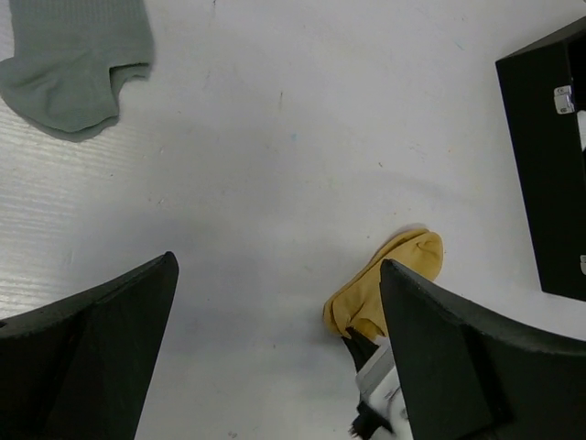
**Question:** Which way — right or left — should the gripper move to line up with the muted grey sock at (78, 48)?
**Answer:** left

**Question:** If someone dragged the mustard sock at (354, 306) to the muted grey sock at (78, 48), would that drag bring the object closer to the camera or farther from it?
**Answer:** closer

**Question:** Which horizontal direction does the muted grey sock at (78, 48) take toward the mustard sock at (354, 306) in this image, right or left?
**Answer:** right

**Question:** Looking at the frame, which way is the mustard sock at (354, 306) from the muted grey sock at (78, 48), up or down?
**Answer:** down

